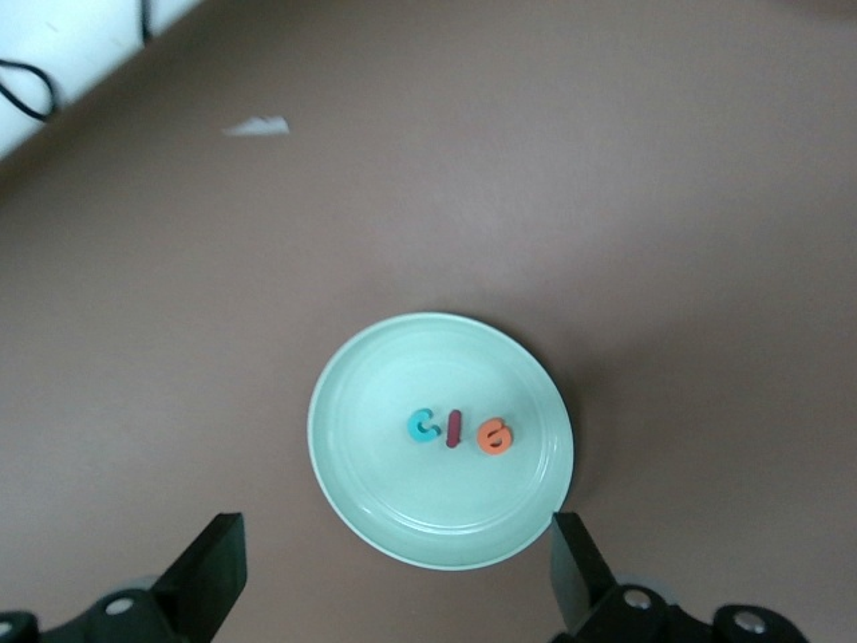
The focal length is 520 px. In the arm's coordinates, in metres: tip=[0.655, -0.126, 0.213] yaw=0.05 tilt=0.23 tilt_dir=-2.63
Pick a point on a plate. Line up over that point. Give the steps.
Plate: at (438, 505)
Going straight down, the gripper lands at: (480, 356)
Error right in the image: about -0.033 m
Error up in the image: about -0.119 m
Image right, in the arm's axes = (cos(yaw), sin(yaw)) = (cos(0.05), sin(0.05)) = (0.999, 0.050)
Image up, in the arm's axes = (-sin(yaw), cos(yaw)) = (-0.050, 0.999)
Move = error right * image right + error up * image up = -0.033 * (0.999, 0.050) + (-0.119) * (-0.050, 0.999) = (-0.027, -0.121) m
Goal = tip + move = (0.655, -0.126) + (-0.027, -0.121) = (0.628, -0.247) m
Distance to move = sqrt((-0.027)^2 + (-0.121)^2) = 0.124 m
Lined up before the move (within 0.02 m)? 0.124 >= 0.02, so no
